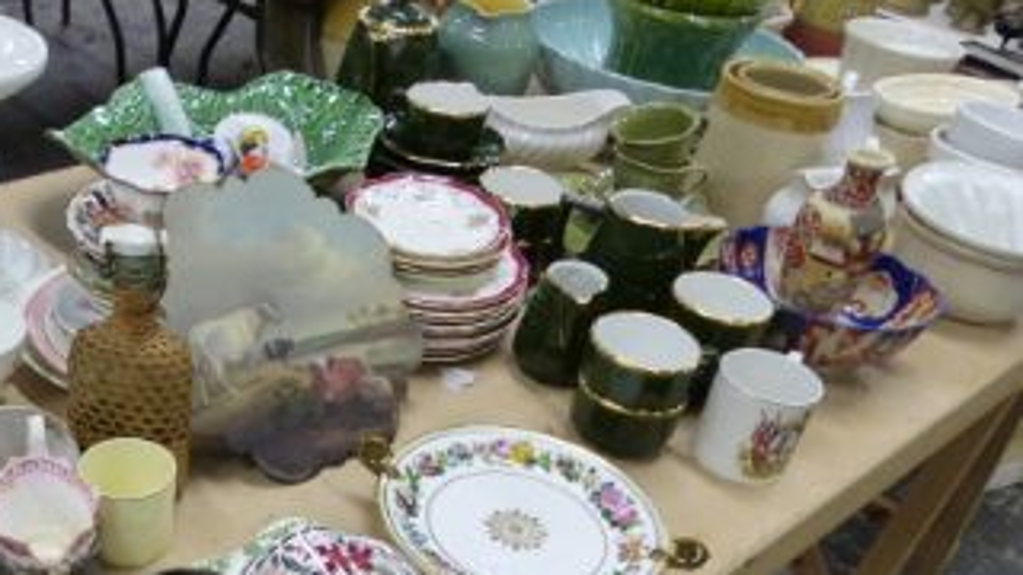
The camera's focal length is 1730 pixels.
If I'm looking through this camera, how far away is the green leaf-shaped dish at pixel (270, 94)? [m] 1.29
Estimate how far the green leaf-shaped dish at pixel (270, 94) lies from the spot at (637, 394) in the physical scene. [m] 0.39
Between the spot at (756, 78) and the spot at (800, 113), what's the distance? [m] 0.06
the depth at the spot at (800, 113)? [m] 1.24
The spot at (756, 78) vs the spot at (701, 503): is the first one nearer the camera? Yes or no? no
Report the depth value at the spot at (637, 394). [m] 1.07
